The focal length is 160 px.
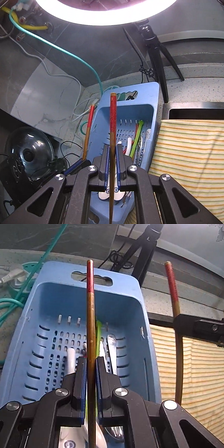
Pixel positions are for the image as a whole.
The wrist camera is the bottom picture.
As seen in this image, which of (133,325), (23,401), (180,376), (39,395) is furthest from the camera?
(133,325)

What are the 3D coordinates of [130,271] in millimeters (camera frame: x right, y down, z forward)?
(51, -164, 383)

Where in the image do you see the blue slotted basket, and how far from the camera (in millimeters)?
(42, 302), 236 millimeters

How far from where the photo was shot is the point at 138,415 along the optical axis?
0.07 meters

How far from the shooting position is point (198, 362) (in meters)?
0.29

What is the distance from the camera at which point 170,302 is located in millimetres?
432

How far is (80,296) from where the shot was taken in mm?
247

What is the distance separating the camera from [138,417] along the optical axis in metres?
0.07

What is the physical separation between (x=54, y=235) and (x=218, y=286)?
542 mm

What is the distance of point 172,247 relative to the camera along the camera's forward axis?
0.39m

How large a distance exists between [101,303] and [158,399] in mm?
175

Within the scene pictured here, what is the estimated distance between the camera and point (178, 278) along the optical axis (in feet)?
1.38

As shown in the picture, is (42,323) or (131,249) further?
(131,249)

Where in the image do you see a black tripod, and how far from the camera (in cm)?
(148, 236), 25.6 cm

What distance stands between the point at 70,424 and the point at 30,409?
0.02 meters

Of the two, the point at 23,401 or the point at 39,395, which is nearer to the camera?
the point at 23,401

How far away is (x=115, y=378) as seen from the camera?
0.10m

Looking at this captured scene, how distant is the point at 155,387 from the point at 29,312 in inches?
7.35

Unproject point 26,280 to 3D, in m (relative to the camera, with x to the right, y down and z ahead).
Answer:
(-0.158, -0.103, 0.251)
